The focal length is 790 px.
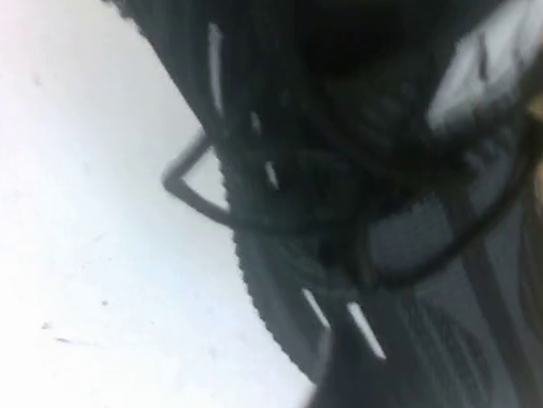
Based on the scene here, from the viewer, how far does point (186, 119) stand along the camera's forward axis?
458 millimetres

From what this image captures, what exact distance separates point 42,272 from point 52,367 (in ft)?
0.168

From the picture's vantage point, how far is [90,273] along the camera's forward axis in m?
0.424

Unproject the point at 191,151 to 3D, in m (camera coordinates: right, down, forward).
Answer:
(-0.046, -0.030, 0.452)

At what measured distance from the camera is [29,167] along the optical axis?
0.441 metres

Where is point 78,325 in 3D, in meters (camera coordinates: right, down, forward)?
(-0.102, 0.064, 0.415)

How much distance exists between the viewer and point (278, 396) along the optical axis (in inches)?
16.07

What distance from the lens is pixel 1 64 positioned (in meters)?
0.461

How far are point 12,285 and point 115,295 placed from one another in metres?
0.054

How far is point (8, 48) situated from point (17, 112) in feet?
0.137

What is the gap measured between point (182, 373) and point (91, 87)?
173mm

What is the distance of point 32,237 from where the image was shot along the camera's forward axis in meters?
0.428

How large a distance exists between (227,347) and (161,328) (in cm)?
3.7

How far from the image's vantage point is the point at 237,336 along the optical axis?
1.371 feet

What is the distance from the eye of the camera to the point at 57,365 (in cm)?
40.7

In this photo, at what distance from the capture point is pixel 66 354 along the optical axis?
16.12 inches

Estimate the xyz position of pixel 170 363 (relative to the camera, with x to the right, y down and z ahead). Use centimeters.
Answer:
(-5.3, 8.4, 41.1)

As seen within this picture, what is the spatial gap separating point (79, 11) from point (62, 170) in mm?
102
